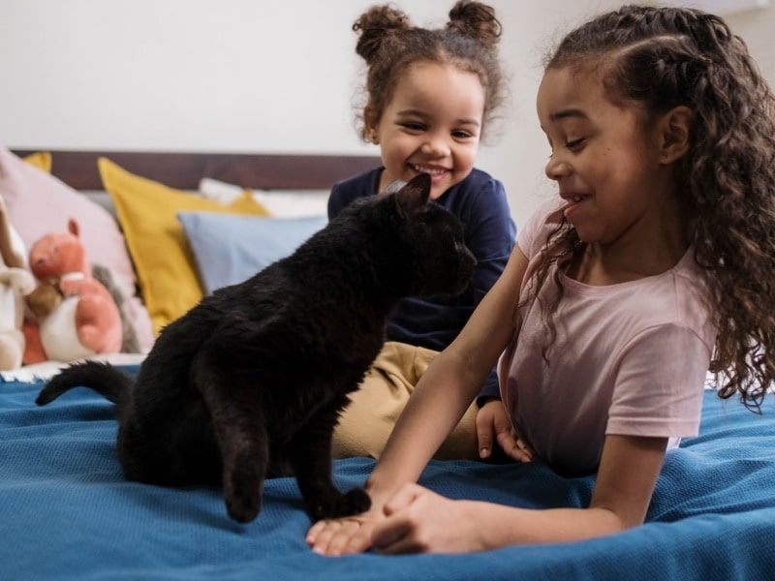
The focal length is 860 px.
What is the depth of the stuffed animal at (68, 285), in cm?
227.7
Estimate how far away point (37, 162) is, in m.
2.744
